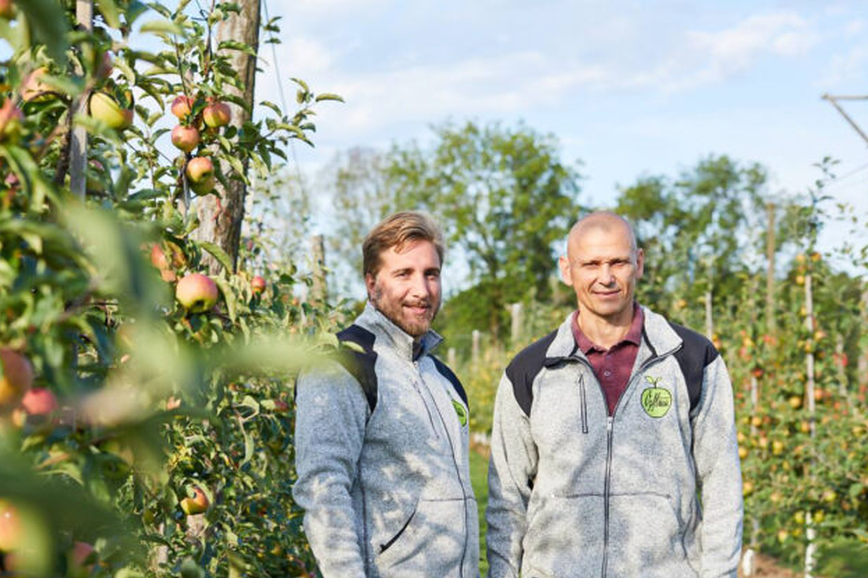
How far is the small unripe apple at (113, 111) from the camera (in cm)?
132.7
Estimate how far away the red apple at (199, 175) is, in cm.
209.0
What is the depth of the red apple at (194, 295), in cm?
158.5
